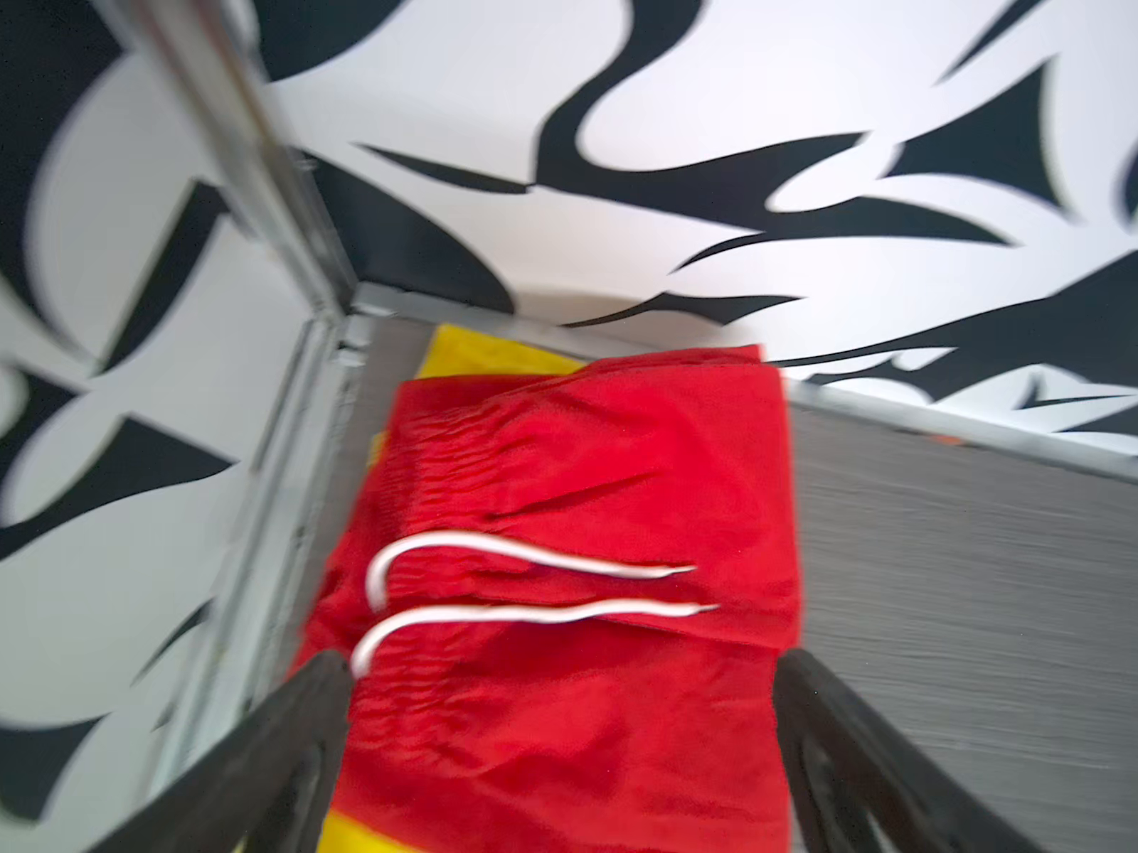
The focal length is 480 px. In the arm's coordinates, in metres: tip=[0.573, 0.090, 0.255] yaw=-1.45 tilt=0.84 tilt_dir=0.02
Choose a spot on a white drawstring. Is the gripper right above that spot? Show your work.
White drawstring: at (525, 615)
Going straight down, the gripper lands at: (510, 636)
Error right in the picture ≈ 0.008 m
Error up in the picture ≈ 0.010 m
Picture right, in the arm's axes = (cos(yaw), sin(yaw)) = (cos(-1.45), sin(-1.45)) = (0.121, -0.993)
Picture up, in the arm's axes = (-sin(yaw), cos(yaw)) = (0.993, 0.121)
Move = error right × picture right + error up × picture up = 0.008 × (0.121, -0.993) + 0.010 × (0.993, 0.121) = (0.011, -0.007) m
New position = tip + move = (0.573, 0.090) + (0.011, -0.007) = (0.584, 0.083) m
Length of the move = √(0.011² + (-0.007)²) = 0.013 m
Lined up (within 0.02 m)? 0.013 < 0.02, so yes
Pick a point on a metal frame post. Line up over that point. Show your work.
Metal frame post: at (269, 184)
Going straight down, the gripper lands at: (510, 636)
Error right in the picture ≈ -0.146 m
Error up in the picture ≈ 0.226 m
Picture right, in the arm's axes = (cos(yaw), sin(yaw)) = (cos(-1.45), sin(-1.45)) = (0.121, -0.993)
Picture up, in the arm's axes = (-sin(yaw), cos(yaw)) = (0.993, 0.121)
Move = error right × picture right + error up × picture up = -0.146 × (0.121, -0.993) + 0.226 × (0.993, 0.121) = (0.207, 0.172) m
New position = tip + move = (0.573, 0.090) + (0.207, 0.172) = (0.780, 0.262) m
Length of the move = √(0.207² + 0.172²) = 0.269 m
Lined up to begin with (within 0.02 m)? 0.269 ≥ 0.02, so no
